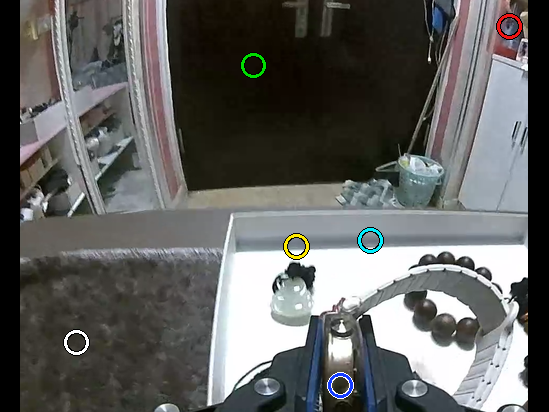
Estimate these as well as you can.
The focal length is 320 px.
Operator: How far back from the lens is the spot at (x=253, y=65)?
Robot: approx. 156 centimeters
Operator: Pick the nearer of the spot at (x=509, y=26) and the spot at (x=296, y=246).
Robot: the spot at (x=296, y=246)
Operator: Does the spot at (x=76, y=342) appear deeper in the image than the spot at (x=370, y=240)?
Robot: no
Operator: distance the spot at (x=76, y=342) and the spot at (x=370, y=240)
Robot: approx. 29 centimeters
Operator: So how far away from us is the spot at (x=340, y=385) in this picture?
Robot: approx. 8 centimeters
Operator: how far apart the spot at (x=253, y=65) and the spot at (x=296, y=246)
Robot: approx. 147 centimeters
